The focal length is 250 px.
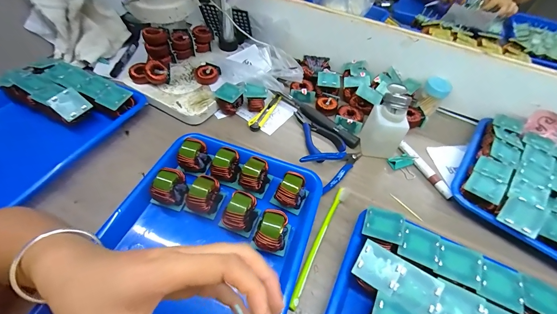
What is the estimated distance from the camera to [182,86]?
510mm

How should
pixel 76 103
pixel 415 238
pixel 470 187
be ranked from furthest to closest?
1. pixel 76 103
2. pixel 470 187
3. pixel 415 238

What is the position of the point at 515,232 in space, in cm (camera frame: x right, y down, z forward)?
(33.2, 10.5, 35.6)

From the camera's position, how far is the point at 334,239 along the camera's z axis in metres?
0.362

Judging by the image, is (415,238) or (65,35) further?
(65,35)

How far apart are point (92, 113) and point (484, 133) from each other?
723 millimetres

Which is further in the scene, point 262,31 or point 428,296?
point 262,31

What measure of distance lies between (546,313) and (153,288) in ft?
1.312

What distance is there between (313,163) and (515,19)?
3.030 ft

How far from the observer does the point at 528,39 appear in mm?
724

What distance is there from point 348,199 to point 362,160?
0.093m

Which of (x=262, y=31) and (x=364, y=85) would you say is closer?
(x=364, y=85)

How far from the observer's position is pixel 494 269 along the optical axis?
0.301m

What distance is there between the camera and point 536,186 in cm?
38.6

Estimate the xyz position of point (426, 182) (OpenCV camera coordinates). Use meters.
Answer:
(0.253, 0.044, 0.435)

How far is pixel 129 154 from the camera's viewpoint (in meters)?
0.429

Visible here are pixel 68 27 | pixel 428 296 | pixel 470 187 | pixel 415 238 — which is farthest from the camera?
pixel 68 27

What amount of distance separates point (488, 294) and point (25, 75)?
0.769 m

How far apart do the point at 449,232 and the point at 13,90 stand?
76.4cm

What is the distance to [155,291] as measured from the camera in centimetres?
14.2

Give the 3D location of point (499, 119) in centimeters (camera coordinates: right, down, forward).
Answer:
(41.8, -7.0, 48.1)

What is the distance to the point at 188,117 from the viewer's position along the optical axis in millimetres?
466

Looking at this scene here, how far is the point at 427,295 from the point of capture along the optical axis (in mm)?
281
